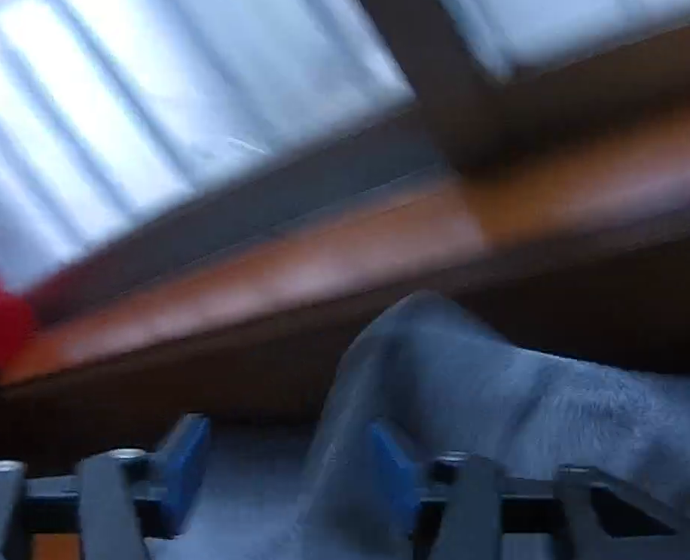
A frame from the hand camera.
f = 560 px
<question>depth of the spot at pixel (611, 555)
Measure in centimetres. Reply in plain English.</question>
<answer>In camera coordinates, the spot at pixel (611, 555) has a depth of 6.4 cm.</answer>
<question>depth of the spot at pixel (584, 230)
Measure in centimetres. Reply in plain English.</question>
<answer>In camera coordinates, the spot at pixel (584, 230) has a depth of 25.0 cm.</answer>
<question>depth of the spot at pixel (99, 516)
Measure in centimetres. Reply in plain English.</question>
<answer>In camera coordinates, the spot at pixel (99, 516) has a depth of 7.4 cm.</answer>
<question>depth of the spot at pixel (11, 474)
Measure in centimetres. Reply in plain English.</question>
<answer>In camera coordinates, the spot at pixel (11, 474) has a depth of 8.2 cm.</answer>
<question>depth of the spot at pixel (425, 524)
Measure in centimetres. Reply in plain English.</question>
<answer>In camera coordinates, the spot at pixel (425, 524) has a depth of 9.2 cm.</answer>
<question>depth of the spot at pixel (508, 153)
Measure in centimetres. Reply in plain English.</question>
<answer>In camera coordinates, the spot at pixel (508, 153) has a depth of 33.0 cm.</answer>
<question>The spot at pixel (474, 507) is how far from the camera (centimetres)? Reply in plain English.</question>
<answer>From where the picture was taken, the spot at pixel (474, 507) is about 8.3 cm away.</answer>
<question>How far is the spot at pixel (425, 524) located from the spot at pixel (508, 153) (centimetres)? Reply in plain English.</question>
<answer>A string stretched from the spot at pixel (425, 524) to the spot at pixel (508, 153) would measure 28.0 cm.</answer>
